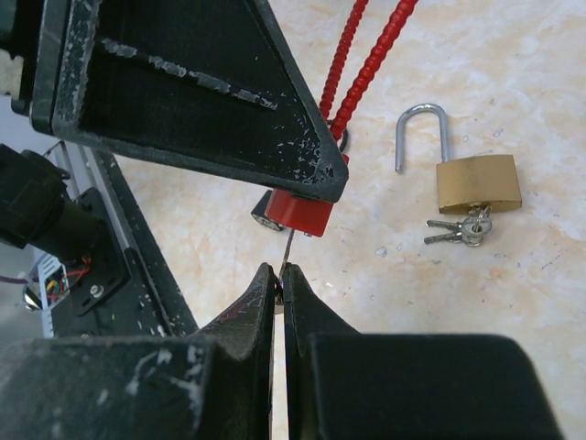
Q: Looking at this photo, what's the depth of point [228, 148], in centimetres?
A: 10.5 centimetres
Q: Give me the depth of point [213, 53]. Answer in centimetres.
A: 9.6 centimetres
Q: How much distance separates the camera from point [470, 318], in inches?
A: 9.6 inches
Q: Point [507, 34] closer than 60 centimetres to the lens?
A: yep
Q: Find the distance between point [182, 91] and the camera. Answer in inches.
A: 3.8 inches
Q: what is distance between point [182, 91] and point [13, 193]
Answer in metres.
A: 0.332 metres
